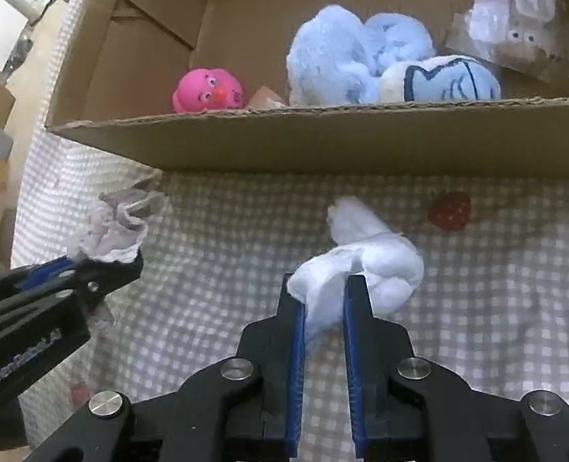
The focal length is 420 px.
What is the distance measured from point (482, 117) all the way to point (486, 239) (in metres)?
0.081

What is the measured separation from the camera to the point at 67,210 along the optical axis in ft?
1.025

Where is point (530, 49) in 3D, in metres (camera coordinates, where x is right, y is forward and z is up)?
(0.120, 0.167, 0.087)

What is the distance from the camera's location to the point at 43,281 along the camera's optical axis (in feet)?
0.555

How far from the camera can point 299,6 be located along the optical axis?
0.821 feet

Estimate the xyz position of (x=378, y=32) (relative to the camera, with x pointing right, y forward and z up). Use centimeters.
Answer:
(4.7, 19.5, 10.1)

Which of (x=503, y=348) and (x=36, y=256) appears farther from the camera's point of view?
(x=36, y=256)

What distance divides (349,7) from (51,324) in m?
0.233

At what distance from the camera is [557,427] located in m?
0.057

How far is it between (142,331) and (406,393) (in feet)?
0.585

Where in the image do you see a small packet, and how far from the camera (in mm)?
(517, 22), 168 mm

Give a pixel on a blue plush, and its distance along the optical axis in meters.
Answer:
(363,56), 0.166 meters

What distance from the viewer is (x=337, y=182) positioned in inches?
8.33

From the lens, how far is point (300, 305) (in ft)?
0.357

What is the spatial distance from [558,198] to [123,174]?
0.275 metres

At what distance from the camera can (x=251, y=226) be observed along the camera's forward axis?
0.227m

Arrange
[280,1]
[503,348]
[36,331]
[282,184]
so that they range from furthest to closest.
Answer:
[280,1] → [282,184] → [503,348] → [36,331]

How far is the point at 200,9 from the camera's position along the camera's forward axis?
287 mm

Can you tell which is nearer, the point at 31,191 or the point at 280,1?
the point at 280,1

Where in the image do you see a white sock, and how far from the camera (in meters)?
[370,255], 0.132 meters
